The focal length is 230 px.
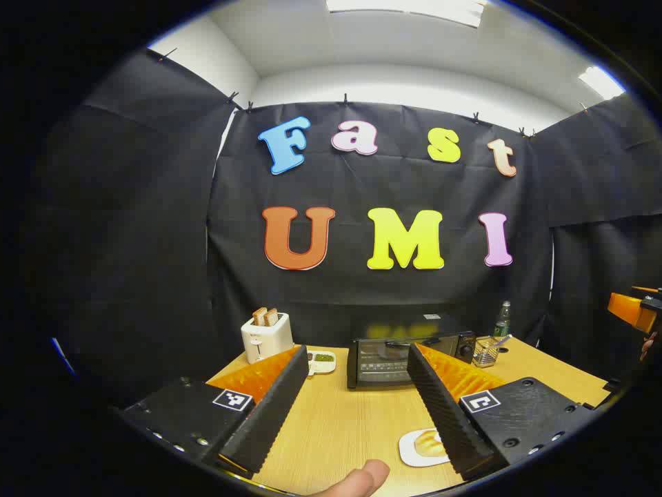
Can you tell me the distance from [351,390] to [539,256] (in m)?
1.098

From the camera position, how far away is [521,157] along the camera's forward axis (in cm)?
77.9

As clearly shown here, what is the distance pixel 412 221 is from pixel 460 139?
1.975 ft

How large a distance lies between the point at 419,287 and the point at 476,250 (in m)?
0.321

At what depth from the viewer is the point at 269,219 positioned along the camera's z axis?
0.868 metres

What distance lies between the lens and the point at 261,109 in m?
0.897

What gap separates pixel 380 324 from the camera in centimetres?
57.8

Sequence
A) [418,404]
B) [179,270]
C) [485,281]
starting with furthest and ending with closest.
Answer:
[485,281]
[179,270]
[418,404]

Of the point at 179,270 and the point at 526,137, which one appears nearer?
the point at 179,270

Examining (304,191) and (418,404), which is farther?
(304,191)

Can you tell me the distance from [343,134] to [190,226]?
799 mm

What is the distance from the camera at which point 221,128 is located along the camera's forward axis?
30.49 inches

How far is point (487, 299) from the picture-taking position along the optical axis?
0.767 meters

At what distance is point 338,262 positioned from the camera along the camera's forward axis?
855 millimetres

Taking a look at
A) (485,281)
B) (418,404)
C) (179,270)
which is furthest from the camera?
(485,281)

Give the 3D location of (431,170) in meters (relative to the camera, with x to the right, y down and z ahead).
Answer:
(0.443, -0.411, 0.870)

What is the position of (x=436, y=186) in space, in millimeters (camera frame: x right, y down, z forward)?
(458, -321, 864)

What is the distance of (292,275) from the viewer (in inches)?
33.42

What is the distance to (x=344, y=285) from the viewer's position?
840mm

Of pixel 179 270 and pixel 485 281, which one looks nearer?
pixel 179 270

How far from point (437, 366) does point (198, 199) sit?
0.905m

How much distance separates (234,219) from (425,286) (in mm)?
834

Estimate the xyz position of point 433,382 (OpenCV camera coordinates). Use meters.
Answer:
(0.048, 0.076, 0.081)
